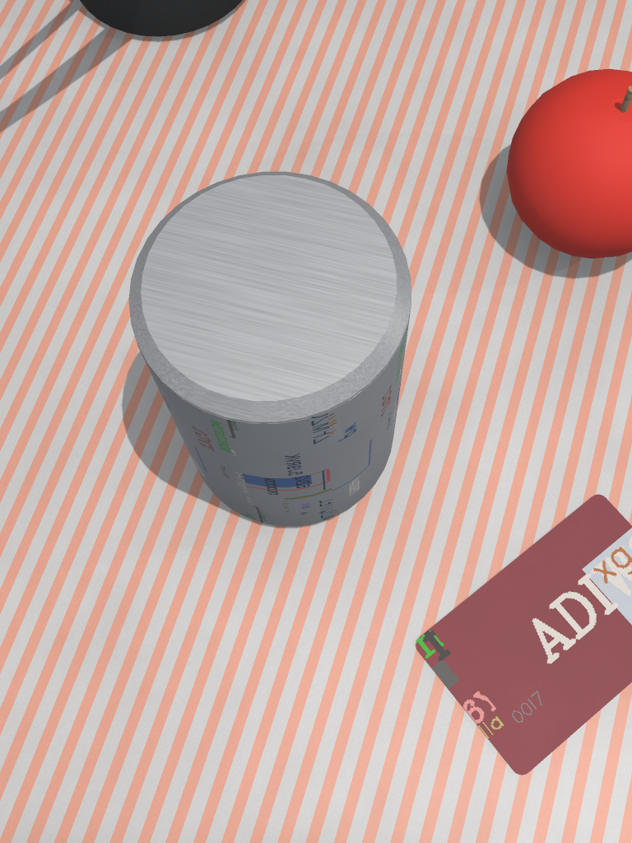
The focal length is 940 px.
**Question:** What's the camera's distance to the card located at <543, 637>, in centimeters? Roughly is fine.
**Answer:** Approximately 31 cm.

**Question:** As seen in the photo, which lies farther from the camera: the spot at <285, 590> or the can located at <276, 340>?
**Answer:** The spot at <285, 590>.

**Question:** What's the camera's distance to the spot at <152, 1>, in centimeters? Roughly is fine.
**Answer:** Approximately 39 cm.

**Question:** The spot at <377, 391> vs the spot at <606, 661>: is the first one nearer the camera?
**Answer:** Yes.

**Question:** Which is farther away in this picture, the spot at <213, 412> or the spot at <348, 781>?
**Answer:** The spot at <348, 781>.

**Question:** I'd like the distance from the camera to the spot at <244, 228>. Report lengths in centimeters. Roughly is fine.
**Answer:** Approximately 25 cm.

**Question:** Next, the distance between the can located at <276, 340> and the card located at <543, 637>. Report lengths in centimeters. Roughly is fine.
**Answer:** Approximately 15 cm.

